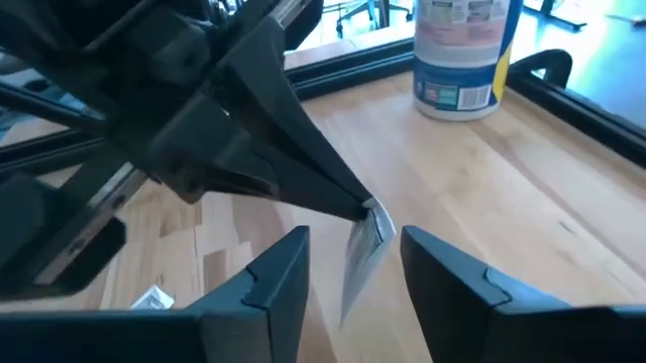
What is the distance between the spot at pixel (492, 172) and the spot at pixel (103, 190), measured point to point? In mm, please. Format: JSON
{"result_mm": 318}
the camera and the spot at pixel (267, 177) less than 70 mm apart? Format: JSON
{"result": false}
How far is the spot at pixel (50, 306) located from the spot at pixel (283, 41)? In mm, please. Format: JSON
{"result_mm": 316}
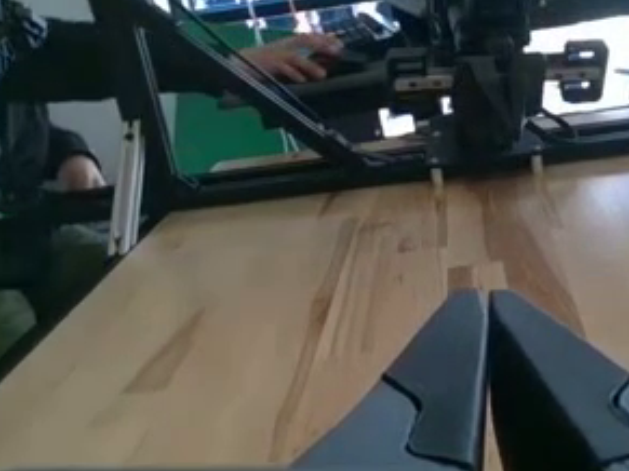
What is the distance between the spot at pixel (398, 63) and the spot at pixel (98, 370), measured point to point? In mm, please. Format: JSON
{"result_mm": 321}
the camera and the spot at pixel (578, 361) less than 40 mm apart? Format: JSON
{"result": false}
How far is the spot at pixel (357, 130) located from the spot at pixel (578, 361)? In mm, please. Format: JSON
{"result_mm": 767}
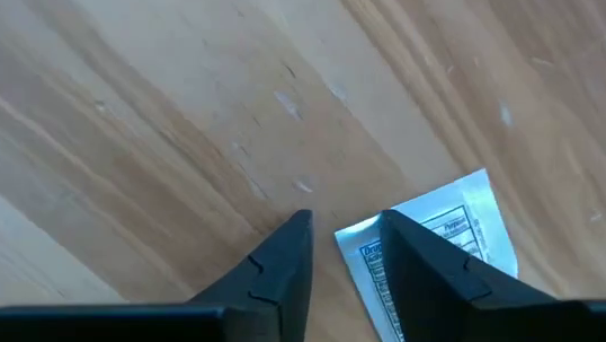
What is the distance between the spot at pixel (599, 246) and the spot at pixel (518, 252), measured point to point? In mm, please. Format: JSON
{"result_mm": 30}
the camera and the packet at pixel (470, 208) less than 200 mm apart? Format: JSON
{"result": true}
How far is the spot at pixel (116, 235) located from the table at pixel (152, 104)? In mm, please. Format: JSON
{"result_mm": 38}
